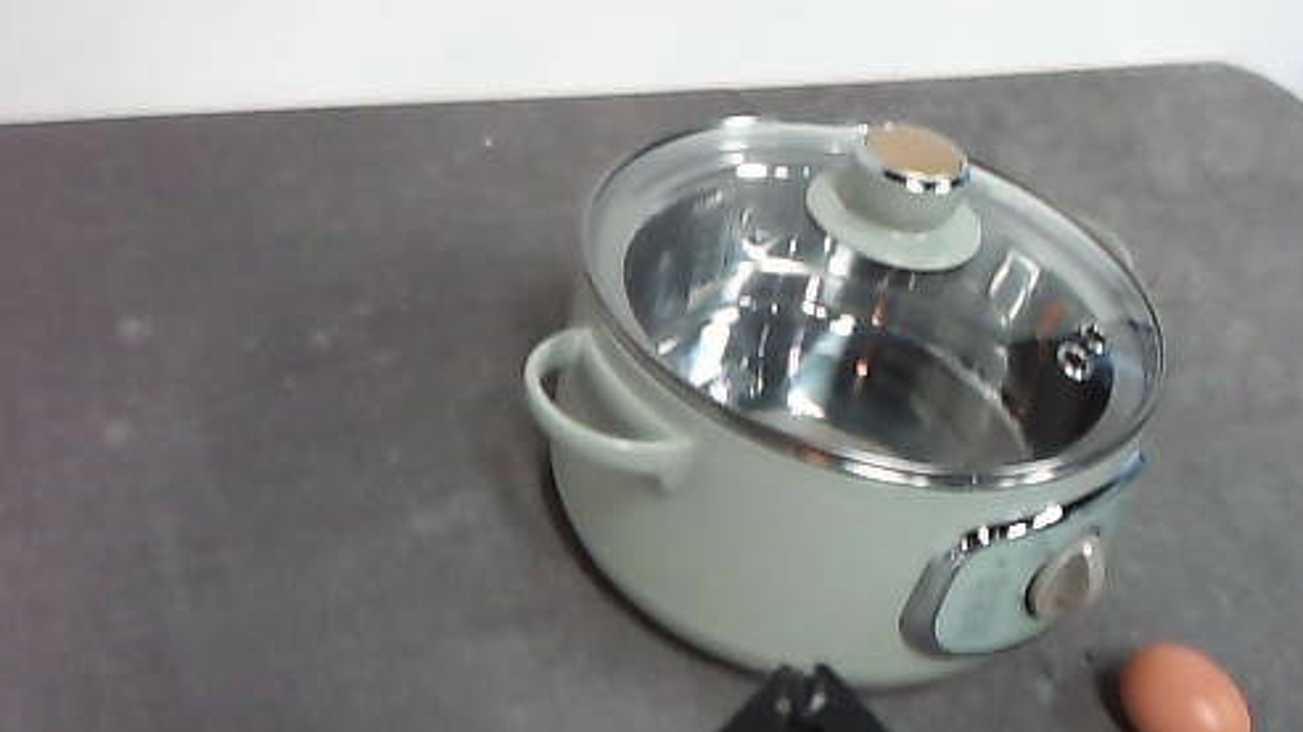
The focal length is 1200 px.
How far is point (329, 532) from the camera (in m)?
0.504
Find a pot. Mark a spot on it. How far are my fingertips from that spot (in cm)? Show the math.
Where the fingertips would meet: pixel (801, 706), depth ≈ 13.3 cm
Pot: pixel (812, 529), depth ≈ 41.3 cm
Ahead = object depth - fingertip depth = 41.3 - 13.3 = 28.0 cm
Right of the fingertips ≈ 0.4 cm
Down from the fingertips ≈ -0.4 cm
Total distance = sqrt(ahead^2 + right^2 + down^2) = sqrt(28.0^2 + 0.4^2 + (-0.4)^2) = 28.0 cm
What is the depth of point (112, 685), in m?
0.433
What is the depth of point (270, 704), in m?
0.441
